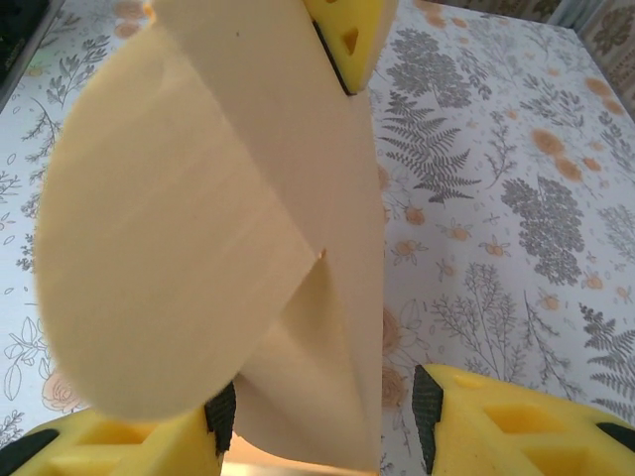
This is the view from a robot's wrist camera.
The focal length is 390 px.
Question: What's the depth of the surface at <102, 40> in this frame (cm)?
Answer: About 39.6 cm from the camera.

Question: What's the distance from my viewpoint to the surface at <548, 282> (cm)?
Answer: I'd estimate 34.1 cm.

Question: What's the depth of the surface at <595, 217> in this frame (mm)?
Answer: Looks like 395 mm.

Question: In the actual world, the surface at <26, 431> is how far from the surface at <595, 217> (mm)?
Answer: approx 501 mm

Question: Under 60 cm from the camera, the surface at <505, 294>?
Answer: Yes.

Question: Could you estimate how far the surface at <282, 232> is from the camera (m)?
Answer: About 0.055 m.

